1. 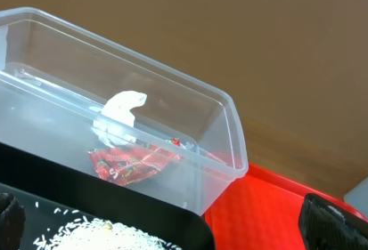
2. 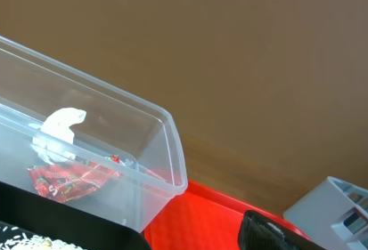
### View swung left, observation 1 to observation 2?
no

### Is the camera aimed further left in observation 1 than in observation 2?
yes

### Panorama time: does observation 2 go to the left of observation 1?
no

